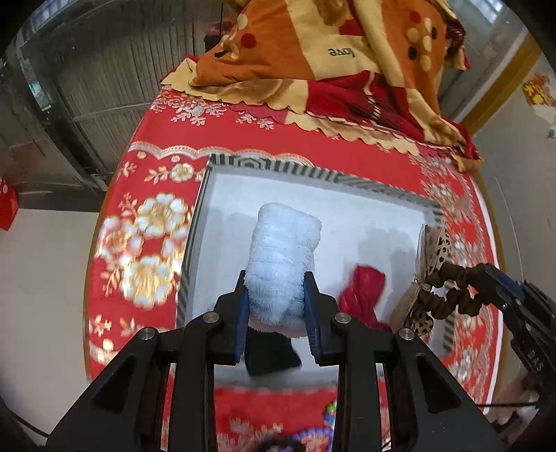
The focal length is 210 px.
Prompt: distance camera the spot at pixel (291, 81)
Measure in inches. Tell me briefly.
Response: I'd say 11.7 in.

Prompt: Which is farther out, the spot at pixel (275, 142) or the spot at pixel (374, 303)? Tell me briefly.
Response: the spot at pixel (275, 142)

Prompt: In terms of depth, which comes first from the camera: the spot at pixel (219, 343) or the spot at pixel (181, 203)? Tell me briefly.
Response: The spot at pixel (219, 343) is closer.

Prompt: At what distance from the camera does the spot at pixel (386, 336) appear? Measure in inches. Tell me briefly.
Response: The camera is 2.6 in from the spot at pixel (386, 336).

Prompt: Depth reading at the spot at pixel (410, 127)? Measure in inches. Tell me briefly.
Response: I'd say 13.7 in.

